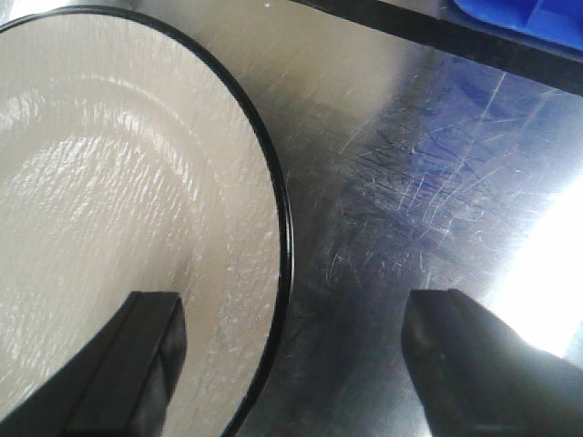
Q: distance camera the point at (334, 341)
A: About 8.8in.
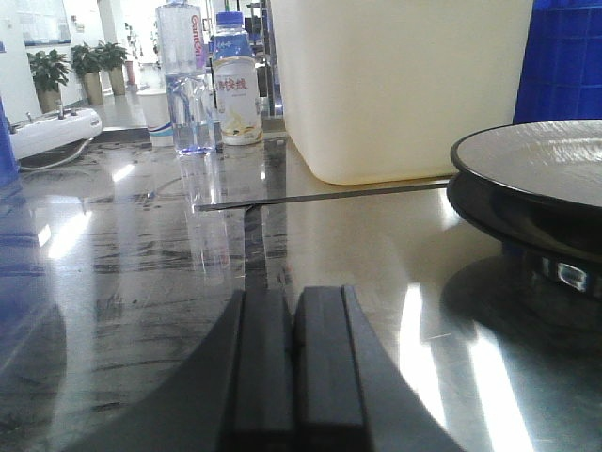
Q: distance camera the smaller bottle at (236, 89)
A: About 26.7in.
